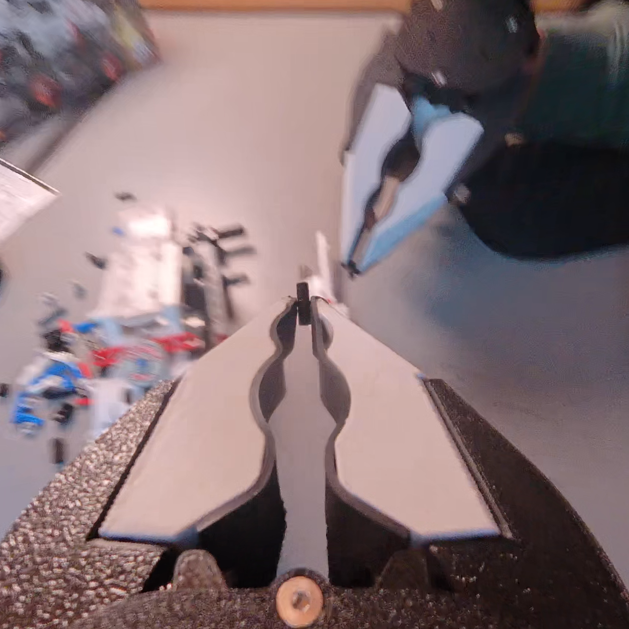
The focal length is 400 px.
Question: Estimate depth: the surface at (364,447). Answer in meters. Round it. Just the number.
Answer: 0.08

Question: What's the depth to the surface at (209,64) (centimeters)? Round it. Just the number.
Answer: 55

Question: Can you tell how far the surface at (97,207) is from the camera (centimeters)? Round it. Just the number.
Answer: 40

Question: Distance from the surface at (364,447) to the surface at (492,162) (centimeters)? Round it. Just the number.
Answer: 35

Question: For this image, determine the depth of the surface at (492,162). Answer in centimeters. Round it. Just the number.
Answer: 36

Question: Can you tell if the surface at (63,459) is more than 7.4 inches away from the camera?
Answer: Yes.

